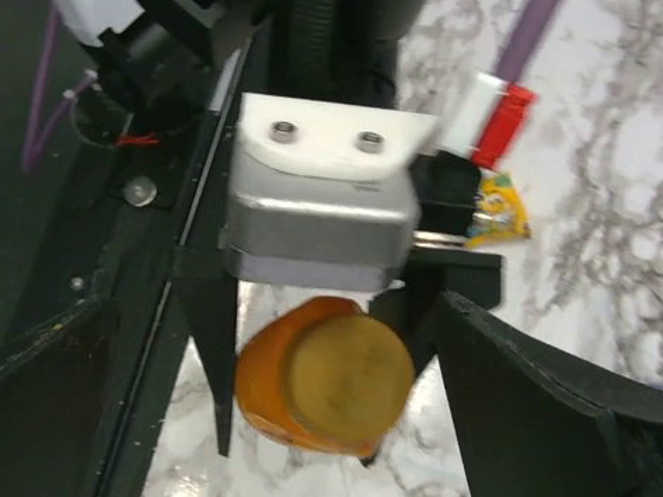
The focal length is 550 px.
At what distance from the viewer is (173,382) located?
0.461 m

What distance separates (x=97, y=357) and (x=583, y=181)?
476 millimetres

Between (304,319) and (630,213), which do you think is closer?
(304,319)

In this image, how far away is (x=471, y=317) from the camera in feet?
0.406

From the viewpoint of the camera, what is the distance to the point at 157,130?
1.683ft

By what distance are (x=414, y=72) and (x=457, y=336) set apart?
1.505 ft

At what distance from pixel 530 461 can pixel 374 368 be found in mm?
78

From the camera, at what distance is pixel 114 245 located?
49.2cm

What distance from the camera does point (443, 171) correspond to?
0.420 ft

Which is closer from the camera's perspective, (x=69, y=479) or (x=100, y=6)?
(x=69, y=479)

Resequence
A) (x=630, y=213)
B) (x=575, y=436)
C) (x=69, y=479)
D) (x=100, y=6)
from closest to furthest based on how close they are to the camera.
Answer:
(x=575, y=436)
(x=69, y=479)
(x=100, y=6)
(x=630, y=213)

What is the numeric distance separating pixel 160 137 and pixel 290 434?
1.303ft

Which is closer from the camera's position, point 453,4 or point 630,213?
point 630,213

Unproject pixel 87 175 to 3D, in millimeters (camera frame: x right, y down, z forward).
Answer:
(-235, -70, 514)

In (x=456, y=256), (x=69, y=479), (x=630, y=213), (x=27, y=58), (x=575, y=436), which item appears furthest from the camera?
(x=27, y=58)

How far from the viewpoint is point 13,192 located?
0.511 metres

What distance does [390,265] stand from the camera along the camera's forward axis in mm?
125

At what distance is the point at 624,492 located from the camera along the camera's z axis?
0.217 feet

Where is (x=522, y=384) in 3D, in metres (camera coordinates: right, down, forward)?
(0.032, 0.023, 0.094)

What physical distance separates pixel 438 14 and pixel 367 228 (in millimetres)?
514

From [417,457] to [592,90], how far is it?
1.226 ft

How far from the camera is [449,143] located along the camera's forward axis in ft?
0.400

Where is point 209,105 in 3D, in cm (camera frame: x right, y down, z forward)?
(-12.1, -14.1, 53.4)
